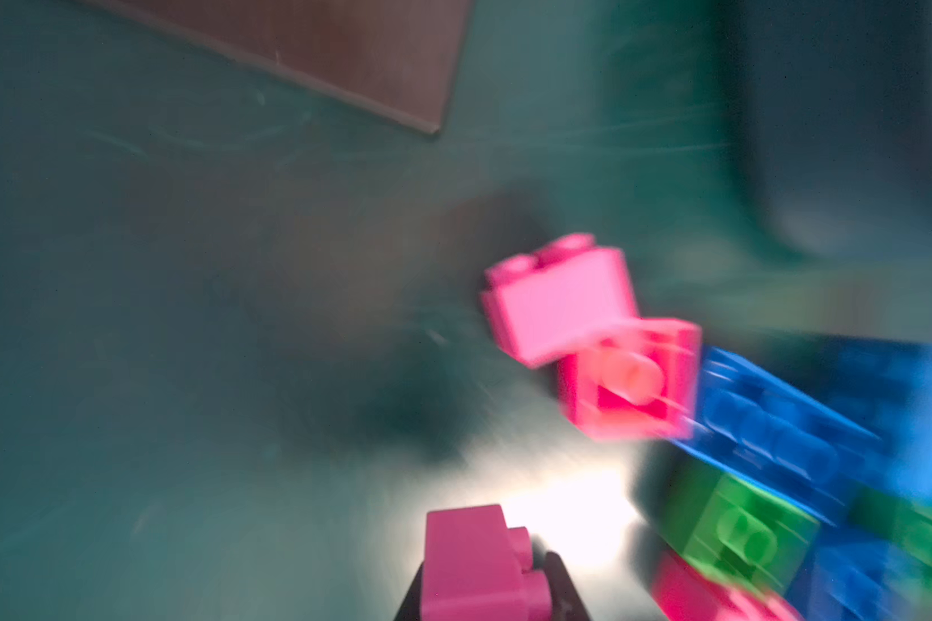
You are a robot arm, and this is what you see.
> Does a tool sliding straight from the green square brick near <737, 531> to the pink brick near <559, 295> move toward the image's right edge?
no
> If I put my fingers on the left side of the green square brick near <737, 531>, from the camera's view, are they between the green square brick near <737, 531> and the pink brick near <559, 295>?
yes
